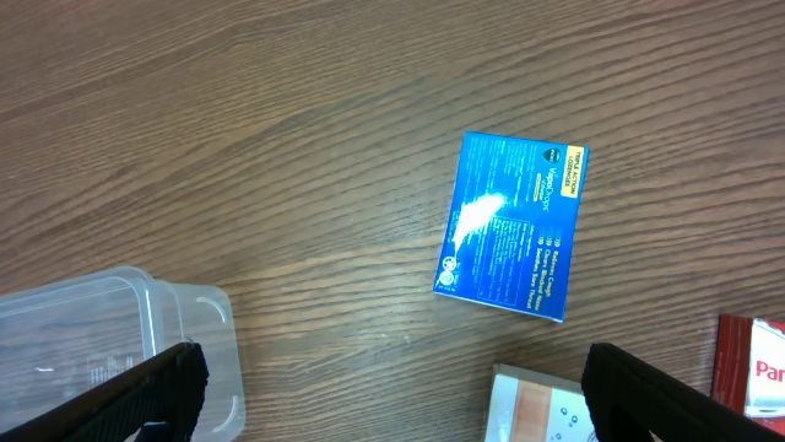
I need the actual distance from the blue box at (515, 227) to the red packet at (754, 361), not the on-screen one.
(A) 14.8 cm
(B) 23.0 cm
(A) 14.8 cm
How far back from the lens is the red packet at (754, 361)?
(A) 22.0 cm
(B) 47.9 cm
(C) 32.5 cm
(A) 22.0 cm
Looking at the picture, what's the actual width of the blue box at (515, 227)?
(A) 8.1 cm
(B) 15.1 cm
(A) 8.1 cm
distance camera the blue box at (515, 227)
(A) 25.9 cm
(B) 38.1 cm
(A) 25.9 cm
